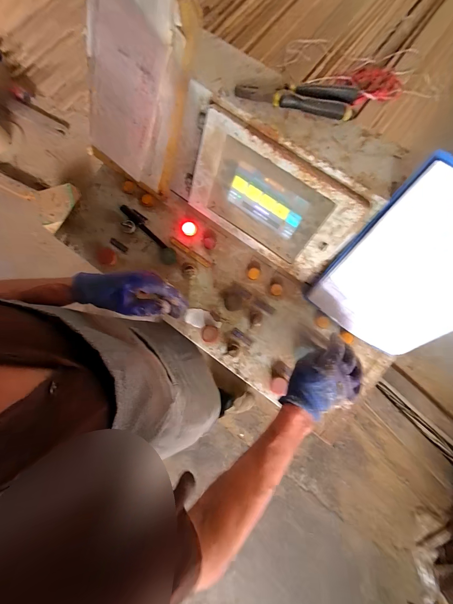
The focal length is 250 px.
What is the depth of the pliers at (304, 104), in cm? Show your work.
Opposite edges: (234, 94), (354, 101)
Actual span across the line of sight ≈ 19.0 cm
Span in the image = sqrt((354 - 234)^2 + (101 - 94)^2) = 120 px
Depth = focal length * actual span / span in the image = 250 * 19.0 / 120 = 39.6 cm
